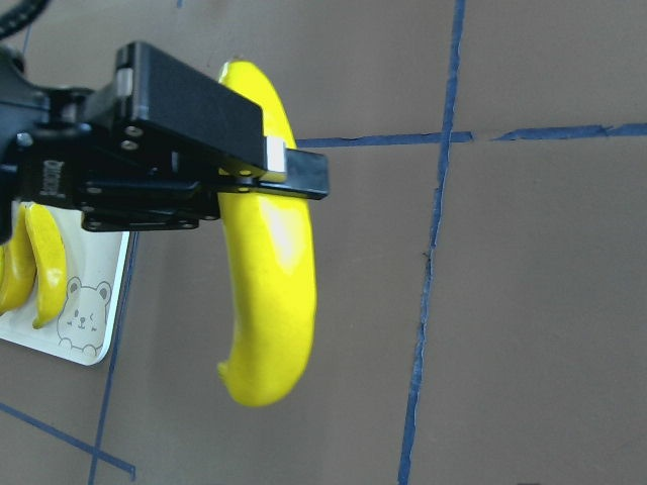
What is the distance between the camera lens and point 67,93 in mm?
196

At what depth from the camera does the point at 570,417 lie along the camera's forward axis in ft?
1.150

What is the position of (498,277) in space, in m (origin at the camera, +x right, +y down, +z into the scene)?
(0.146, 0.031, 0.392)

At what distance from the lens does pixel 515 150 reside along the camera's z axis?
402 mm

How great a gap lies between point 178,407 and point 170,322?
0.324 feet

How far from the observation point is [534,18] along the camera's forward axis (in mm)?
411

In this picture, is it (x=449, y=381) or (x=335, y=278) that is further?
(x=335, y=278)

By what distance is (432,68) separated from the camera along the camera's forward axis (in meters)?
0.451

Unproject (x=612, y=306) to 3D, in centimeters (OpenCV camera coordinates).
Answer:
(21.5, 4.9, 34.9)

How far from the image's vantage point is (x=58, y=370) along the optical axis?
0.655m

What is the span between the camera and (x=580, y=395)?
0.350m

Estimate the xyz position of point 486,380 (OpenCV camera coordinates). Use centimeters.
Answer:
(13.3, 11.5, 38.3)

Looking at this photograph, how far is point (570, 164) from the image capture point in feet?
1.242

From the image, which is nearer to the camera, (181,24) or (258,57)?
(258,57)

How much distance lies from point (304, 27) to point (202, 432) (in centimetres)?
47.1

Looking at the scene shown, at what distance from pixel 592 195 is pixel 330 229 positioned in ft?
0.770

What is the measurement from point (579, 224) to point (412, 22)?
25.6 centimetres

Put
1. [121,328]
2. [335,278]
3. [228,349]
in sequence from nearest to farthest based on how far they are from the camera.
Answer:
[335,278] < [228,349] < [121,328]

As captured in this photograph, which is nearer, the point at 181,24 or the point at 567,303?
the point at 567,303

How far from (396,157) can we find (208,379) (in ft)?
1.040

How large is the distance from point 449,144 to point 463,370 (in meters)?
0.201

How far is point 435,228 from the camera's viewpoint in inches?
16.73

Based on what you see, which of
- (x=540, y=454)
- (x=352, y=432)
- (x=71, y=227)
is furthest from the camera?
(x=71, y=227)
